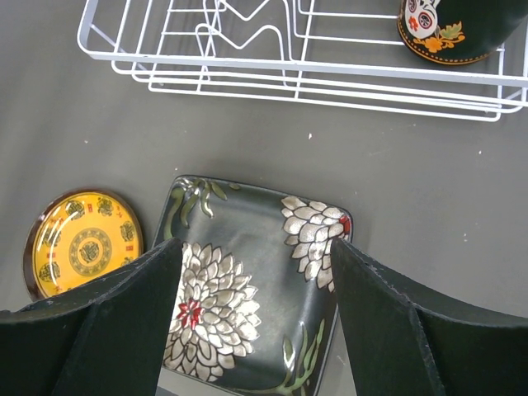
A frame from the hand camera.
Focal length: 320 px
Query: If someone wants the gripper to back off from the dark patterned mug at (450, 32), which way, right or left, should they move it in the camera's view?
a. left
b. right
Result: a
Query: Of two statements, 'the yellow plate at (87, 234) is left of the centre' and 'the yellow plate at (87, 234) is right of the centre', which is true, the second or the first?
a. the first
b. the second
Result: a
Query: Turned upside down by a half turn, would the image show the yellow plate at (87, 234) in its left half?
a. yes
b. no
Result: b
